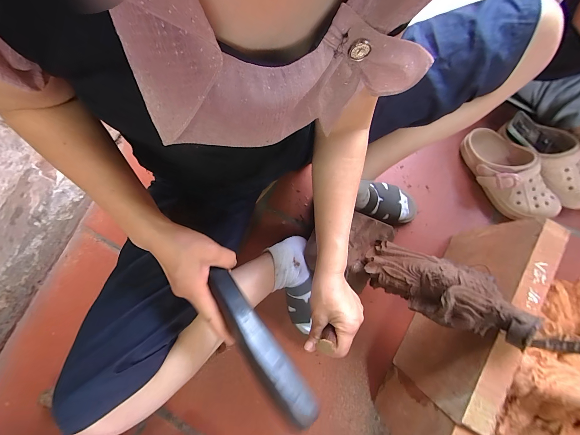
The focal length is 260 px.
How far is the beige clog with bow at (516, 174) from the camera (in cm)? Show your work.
Edge pixels: (480, 128), (540, 218)
Physical size ≈ 24.3 cm
Size in pixels = √((540 - 480)² + (218 - 128)²) = 108 px
Distance from the camera = focal length · physical size / size in pixels = 260 · 24.3 / 108 = 58.5 cm
